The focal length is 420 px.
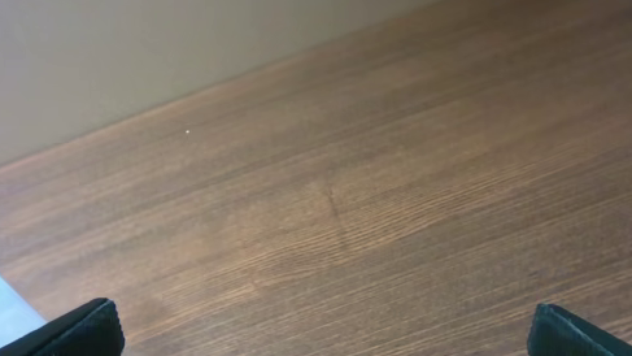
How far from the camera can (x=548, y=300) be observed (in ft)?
0.807

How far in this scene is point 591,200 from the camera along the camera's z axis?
0.289 m

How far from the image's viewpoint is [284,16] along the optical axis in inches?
22.94

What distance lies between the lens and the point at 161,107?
60.2 centimetres

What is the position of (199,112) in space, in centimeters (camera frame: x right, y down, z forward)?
(-15.4, -8.7, 55.6)

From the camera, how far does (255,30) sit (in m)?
0.584

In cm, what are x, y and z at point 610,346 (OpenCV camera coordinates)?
(5.1, 2.9, 7.1)

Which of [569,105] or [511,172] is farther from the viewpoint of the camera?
[569,105]

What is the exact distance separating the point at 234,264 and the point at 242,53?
0.361 meters

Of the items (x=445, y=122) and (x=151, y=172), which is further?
(x=151, y=172)

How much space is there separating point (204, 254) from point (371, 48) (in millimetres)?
356

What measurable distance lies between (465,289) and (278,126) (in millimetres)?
280

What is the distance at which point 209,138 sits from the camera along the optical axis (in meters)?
0.498

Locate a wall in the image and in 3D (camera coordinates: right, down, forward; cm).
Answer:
[108, 13], at (-26.1, -20.7, 52.6)

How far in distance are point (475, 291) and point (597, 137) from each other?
0.178 metres

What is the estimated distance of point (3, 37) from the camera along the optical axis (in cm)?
51.1

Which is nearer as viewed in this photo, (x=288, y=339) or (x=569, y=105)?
(x=288, y=339)

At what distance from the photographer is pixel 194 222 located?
38.9 centimetres
